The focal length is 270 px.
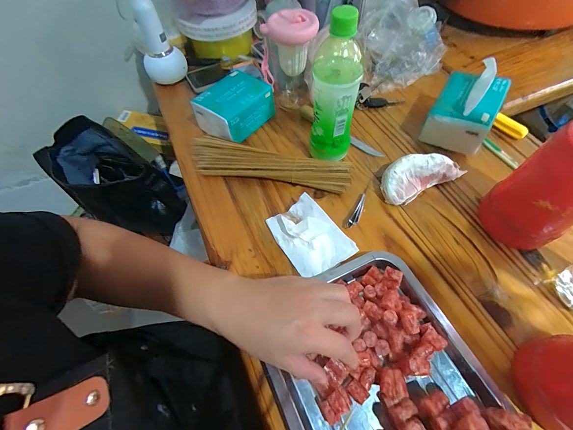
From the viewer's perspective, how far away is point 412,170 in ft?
1.369

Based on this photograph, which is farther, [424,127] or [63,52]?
[63,52]

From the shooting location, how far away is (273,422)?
0.285m

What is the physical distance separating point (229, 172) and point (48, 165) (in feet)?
1.867

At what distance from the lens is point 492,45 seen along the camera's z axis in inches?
24.68

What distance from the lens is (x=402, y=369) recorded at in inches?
11.19

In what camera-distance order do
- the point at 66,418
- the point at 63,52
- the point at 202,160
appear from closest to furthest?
the point at 66,418 → the point at 202,160 → the point at 63,52

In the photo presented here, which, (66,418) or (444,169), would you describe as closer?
(66,418)

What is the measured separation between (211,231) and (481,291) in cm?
37.3

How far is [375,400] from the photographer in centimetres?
29.1

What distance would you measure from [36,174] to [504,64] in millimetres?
1306

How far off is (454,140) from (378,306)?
30.8cm

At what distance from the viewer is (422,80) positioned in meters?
0.573

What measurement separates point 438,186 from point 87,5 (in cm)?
80.2

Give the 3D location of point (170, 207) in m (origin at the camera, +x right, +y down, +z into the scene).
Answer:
(-0.313, -0.021, 0.742)

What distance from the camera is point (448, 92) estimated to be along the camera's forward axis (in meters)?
0.442

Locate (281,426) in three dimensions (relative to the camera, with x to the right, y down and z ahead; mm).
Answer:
(-5, 218, 283)

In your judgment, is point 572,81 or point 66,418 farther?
point 572,81

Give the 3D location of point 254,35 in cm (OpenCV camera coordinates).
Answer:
(-7.7, -43.2, 66.2)

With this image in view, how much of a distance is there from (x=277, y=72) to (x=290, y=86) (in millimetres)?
82

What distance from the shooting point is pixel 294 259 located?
1.212ft

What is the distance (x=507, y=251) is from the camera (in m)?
0.375

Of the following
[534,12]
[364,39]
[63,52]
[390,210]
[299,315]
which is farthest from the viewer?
[63,52]
